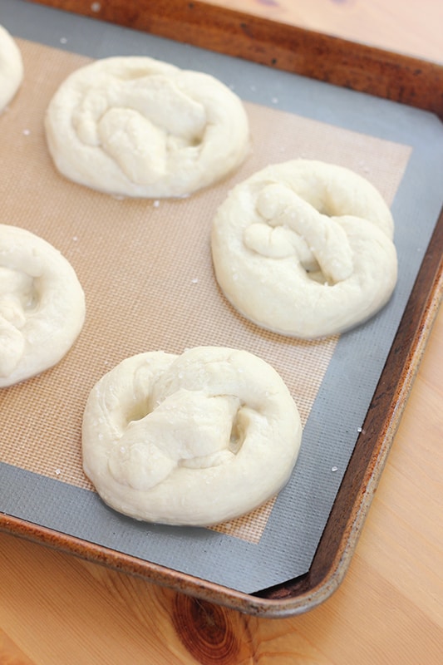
In this image, which is closer: the spot at pixel [85, 407] or the spot at pixel [142, 28]? Tell me briefly.
Answer:
Going with the spot at pixel [85, 407].
how far is the unbaked pretzel dough at [190, 435] from the spot at pixel [36, 442] in real life
A rough figure will do. Tell me briefly.
Answer:
About 3 inches apart.
What depth does the camera see the unbaked pretzel dough at [190, 435] at? A rough figure will do. Tell me briefly.
Answer:
22 inches or so.
So how far away from us is the spot at pixel [36, 442] in this picture? A rough figure will do. Tell me briefly.
Answer:
Maybe 24 inches.
Distance of the spot at pixel [142, 28] relative to the spot at pixel [441, 531]? A rough figure will do. Tell me briefly.
Answer:
Approximately 15 inches.
Give the depth of the spot at pixel [441, 531] relative to the camera. A rough figure will do. Tell me briefly.
Answer:
Estimated at 23 inches.
